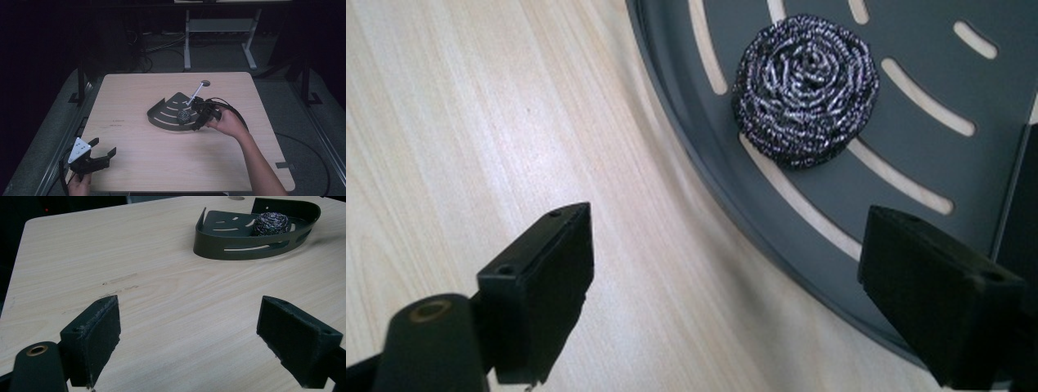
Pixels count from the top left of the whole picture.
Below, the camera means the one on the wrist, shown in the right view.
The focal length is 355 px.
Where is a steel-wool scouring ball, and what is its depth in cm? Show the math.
Pixel: (807, 90)
Endpoints: (761, 150), (845, 30)
Size in the image = √((845 - 761)² + (150 - 30)²) = 146 px
True size ≈ 5.7 cm
Depth = focal length × true size / size in the image = 355 × 5.7 / 146 = 13.9 cm
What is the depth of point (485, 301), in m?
0.064
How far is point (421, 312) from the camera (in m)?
0.061
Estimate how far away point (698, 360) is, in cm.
17.1
